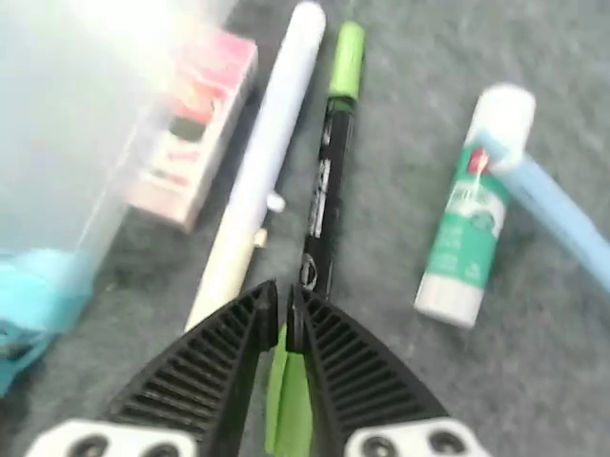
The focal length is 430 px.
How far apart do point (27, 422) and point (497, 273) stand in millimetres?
156

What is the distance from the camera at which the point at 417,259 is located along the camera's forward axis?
150mm

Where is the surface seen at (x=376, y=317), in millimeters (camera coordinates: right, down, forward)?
(21, 30, 144)

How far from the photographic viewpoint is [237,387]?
9.6cm

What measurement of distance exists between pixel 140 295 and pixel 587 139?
17.5 cm

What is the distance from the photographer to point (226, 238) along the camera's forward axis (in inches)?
5.01

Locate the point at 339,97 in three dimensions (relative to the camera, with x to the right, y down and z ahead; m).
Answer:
(0.009, -0.044, 0.143)

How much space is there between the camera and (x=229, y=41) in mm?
125

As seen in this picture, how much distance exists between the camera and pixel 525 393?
0.154 metres

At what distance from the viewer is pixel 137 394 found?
85 millimetres

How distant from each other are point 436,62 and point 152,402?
0.144 meters

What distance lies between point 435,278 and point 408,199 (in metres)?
0.031

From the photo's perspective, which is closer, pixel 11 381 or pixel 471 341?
pixel 11 381

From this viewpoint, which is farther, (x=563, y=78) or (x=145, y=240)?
(x=563, y=78)

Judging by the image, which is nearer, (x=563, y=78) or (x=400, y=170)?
(x=400, y=170)

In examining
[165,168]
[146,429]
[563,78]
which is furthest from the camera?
[563,78]

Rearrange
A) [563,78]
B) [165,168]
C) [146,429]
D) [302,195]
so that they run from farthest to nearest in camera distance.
[563,78]
[302,195]
[165,168]
[146,429]

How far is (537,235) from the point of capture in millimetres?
161

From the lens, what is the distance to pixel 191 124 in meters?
0.120

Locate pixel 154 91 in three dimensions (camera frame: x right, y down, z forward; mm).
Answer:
(-50, -43, 135)

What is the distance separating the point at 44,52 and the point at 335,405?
0.428ft

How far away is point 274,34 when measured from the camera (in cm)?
14.6

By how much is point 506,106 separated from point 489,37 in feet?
0.122
